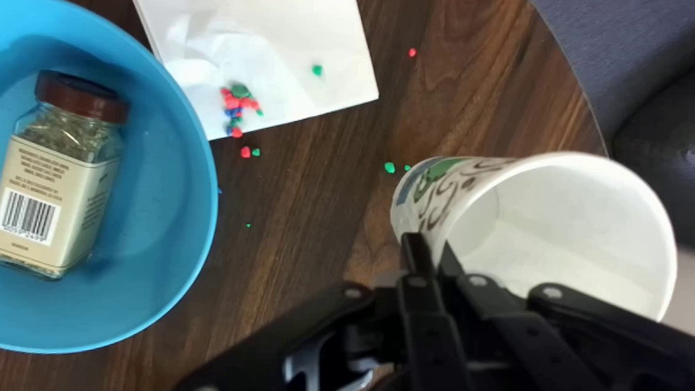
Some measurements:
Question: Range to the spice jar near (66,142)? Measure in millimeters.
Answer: It's 232 millimeters away.

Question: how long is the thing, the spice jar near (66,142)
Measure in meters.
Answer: That's around 0.108 meters.

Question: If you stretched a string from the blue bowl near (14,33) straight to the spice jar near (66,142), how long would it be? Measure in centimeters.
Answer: It's about 5.6 centimeters.

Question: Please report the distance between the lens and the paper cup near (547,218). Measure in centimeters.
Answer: 20.6 centimeters.

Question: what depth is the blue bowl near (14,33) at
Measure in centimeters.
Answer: Looks like 22.2 centimeters.

